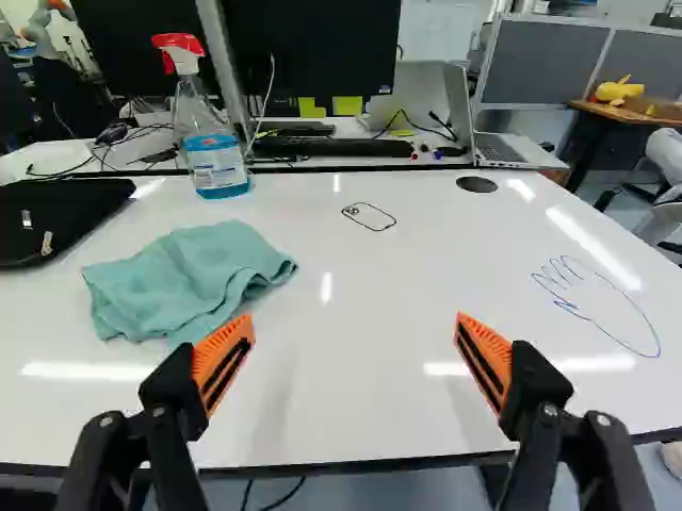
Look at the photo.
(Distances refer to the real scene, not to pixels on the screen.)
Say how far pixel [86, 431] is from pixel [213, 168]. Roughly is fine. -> 20 inches
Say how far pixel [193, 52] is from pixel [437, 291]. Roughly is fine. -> 19 inches
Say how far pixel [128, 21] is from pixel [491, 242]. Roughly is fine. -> 33 inches
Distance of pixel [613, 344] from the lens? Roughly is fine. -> 10 inches
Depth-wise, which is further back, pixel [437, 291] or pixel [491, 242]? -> Pixel [491, 242]
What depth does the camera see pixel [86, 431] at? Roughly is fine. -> 4 inches
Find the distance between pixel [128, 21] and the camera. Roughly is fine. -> 20 inches
